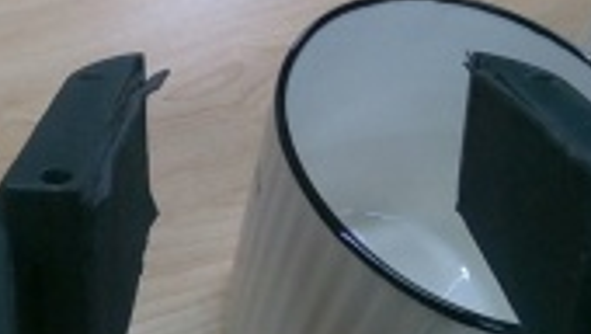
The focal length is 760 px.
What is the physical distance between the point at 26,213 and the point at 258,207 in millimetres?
99

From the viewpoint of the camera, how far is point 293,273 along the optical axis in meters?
0.156

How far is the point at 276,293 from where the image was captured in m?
0.168

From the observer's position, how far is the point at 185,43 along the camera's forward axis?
0.291 metres

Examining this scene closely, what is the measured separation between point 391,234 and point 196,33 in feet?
0.368

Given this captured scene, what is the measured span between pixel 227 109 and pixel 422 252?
0.085 m

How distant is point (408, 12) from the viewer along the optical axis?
18.3 centimetres

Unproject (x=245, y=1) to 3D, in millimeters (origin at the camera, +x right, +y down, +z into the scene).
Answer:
(-22, -70, 314)

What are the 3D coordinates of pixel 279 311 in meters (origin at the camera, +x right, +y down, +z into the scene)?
(-0.004, 0.031, 0.169)

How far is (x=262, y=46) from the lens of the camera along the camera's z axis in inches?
11.77

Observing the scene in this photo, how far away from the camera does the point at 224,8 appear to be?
0.308 metres

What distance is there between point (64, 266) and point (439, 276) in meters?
0.185

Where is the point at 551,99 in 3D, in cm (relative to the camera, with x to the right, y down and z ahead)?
(3.0, -0.8, 9.2)

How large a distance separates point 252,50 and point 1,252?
23.8 centimetres

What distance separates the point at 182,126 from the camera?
267mm

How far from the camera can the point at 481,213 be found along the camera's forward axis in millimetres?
102

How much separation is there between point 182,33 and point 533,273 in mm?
227

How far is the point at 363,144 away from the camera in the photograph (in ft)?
0.682
